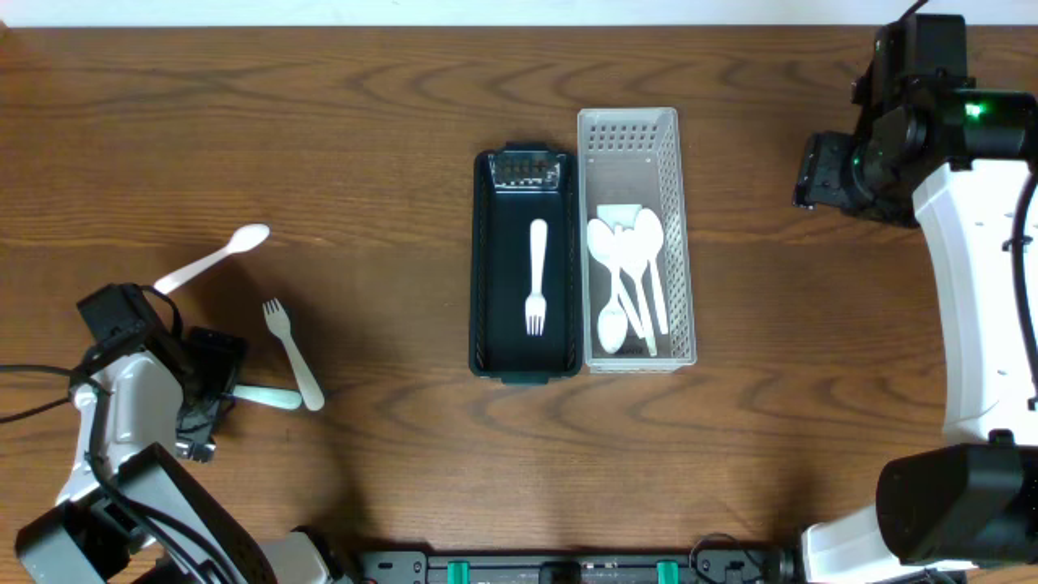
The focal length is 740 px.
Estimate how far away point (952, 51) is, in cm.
53.6
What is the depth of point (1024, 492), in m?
0.459
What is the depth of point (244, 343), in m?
0.823
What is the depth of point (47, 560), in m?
0.416
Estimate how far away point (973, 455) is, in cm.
40.7
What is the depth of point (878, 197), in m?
0.613
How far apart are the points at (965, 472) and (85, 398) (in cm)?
59.7
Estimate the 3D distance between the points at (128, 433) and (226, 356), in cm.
31.9
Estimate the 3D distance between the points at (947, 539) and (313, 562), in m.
0.514
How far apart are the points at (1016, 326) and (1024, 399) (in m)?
0.043
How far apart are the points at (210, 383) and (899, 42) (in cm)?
69.4
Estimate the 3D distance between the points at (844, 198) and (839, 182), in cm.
1.5
